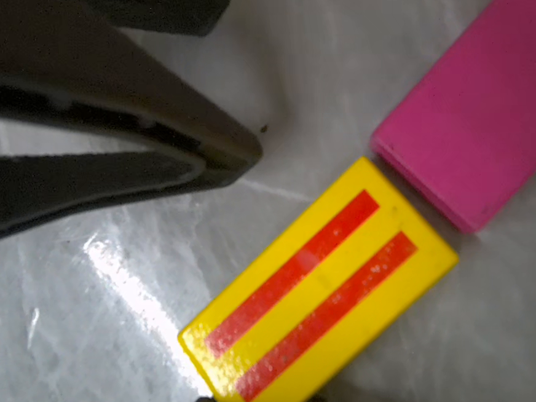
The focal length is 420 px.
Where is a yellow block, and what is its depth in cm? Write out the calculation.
Pixel: (360, 254)
Opposite edges: (213, 391), (412, 207)
Size in the image = √((412 - 213)² + (391 - 207)²) = 271 px
Real size ≈ 5.7 cm
Distance = focal length × real size / size in the image = 420 × 5.7 / 271 = 8.8 cm
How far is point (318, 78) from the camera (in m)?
0.11
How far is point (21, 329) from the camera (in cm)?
12.0
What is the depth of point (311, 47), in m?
0.11
